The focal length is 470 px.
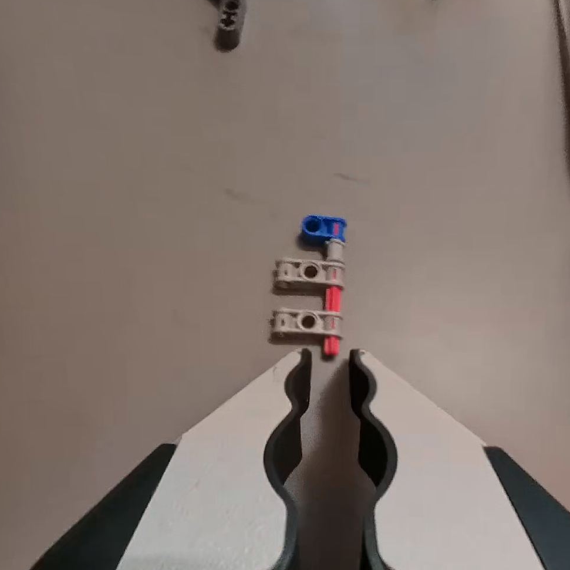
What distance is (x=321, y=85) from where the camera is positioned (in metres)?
0.200

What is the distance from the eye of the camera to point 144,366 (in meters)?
0.156

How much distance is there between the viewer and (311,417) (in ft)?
0.482

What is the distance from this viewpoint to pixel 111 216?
0.589 feet

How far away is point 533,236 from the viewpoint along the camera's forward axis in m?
0.172

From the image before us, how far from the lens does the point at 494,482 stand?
7.6 cm

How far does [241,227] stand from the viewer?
17.6 centimetres

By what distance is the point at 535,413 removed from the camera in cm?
14.4

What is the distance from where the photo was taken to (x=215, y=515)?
0.073m
